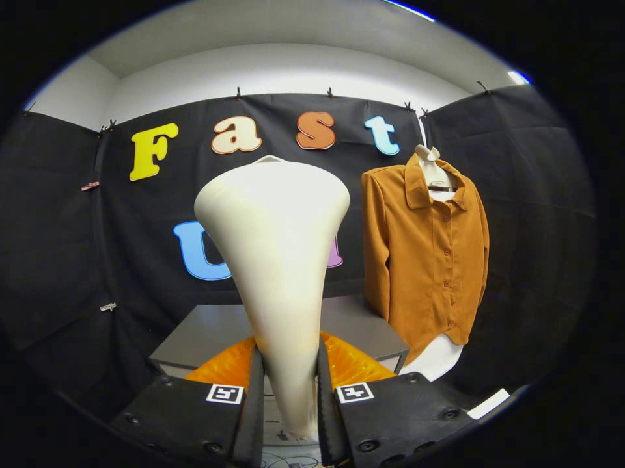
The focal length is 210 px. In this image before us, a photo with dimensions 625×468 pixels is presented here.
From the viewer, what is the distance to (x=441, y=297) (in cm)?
48.9

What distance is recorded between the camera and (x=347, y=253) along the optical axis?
100.0 centimetres

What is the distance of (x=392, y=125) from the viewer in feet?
3.648

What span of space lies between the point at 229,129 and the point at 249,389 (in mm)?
1090

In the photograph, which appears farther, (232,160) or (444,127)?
(444,127)

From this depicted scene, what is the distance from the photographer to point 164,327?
796 mm

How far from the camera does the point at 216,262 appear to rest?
86.9 cm

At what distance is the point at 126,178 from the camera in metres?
0.696

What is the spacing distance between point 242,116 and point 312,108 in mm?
371

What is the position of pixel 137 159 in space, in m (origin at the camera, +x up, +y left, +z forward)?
(0.434, 0.830, 0.708)

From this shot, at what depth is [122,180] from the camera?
0.688m

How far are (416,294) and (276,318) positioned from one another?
1.620 ft

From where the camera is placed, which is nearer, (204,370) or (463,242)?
(204,370)

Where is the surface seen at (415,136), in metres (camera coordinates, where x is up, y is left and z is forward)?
(0.765, -0.719, 1.188)

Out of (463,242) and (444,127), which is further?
(444,127)

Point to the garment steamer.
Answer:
(276, 260)

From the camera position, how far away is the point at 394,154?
108.8 centimetres

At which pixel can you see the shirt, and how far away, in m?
[430, 260], 0.487 m

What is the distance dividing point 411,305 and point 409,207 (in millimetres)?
279
